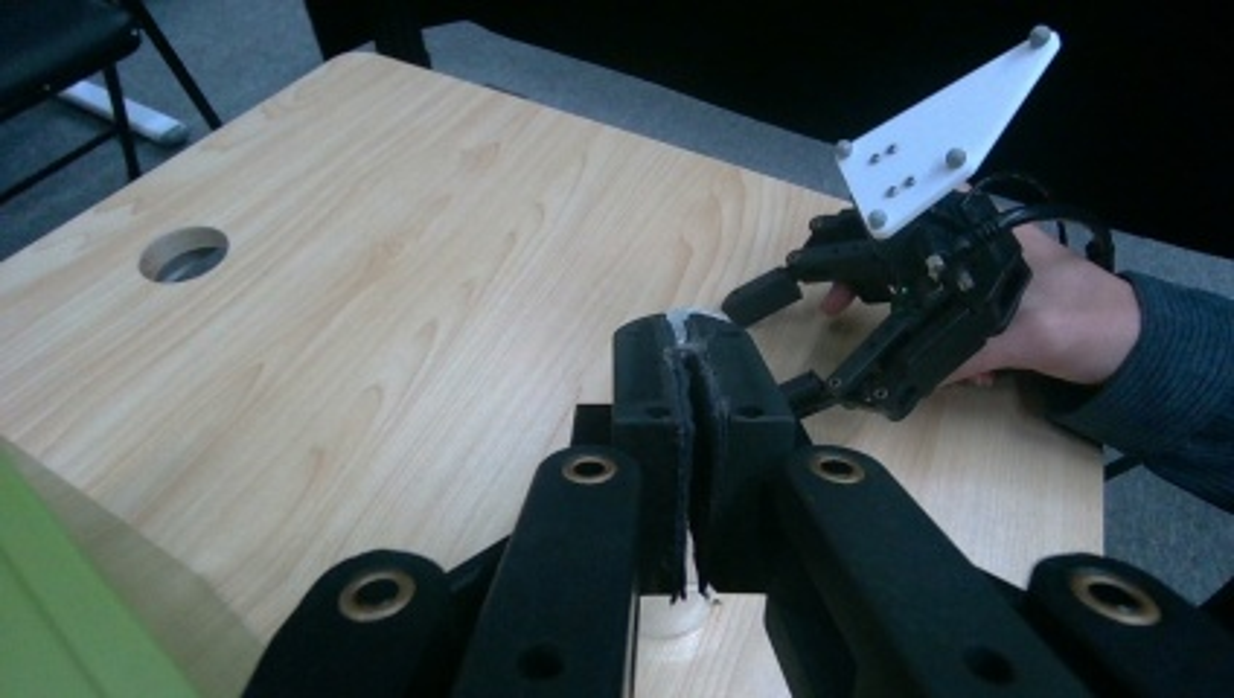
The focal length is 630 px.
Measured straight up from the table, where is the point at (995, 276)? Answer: roughly 95 mm
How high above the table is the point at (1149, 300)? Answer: roughly 73 mm
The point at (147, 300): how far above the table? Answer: roughly 0 mm
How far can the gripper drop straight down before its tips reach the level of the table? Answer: roughly 181 mm
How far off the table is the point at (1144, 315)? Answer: roughly 71 mm
